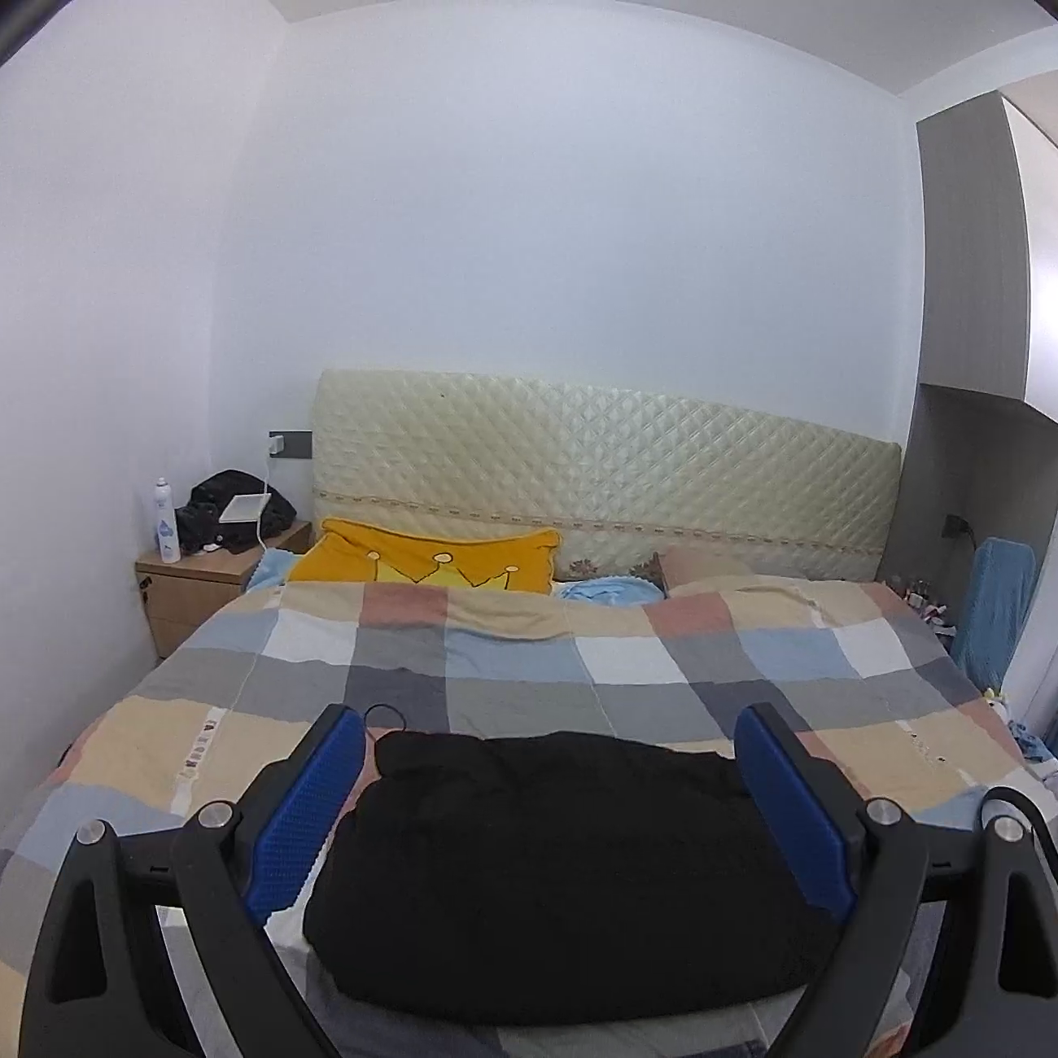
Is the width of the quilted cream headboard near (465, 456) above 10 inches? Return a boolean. True
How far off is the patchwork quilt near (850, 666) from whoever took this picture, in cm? 98.9 centimetres, roughly.
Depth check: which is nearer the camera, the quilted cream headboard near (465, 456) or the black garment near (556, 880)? The black garment, by the look of it.
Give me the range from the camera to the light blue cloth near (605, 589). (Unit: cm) 126.2 centimetres, roughly.
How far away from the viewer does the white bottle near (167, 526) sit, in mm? Roughly 1029 millimetres.
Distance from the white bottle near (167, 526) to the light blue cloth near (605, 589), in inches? They're about 46.6 inches apart.
